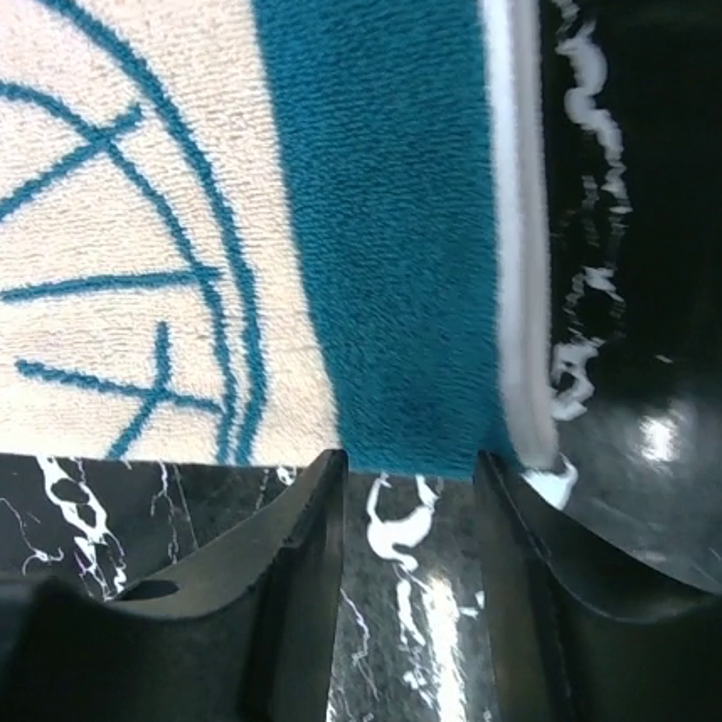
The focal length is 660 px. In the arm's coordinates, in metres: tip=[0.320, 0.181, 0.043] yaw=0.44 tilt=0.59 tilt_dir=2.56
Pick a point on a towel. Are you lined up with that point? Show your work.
Towel: pixel (202, 216)
Going straight down, the gripper lands at: (422, 449)
Error right in the image ≈ -0.051 m
Error up in the image ≈ 0.054 m
Image right, in the arm's axes = (cos(yaw), sin(yaw)) = (cos(0.44), sin(0.44)) = (0.905, 0.426)
Image up, in the arm's axes = (-sin(yaw), cos(yaw)) = (-0.426, 0.905)
Move = error right × image right + error up × image up = -0.051 × (0.905, 0.426) + 0.054 × (-0.426, 0.905) = (-0.069, 0.027) m
Target = tip + move = (0.320, 0.181) + (-0.069, 0.027) = (0.251, 0.208) m
Distance to move = √((-0.069)² + 0.027²) = 0.074 m
Lined up (within 0.02 m)? 0.074 ≥ 0.02, so no
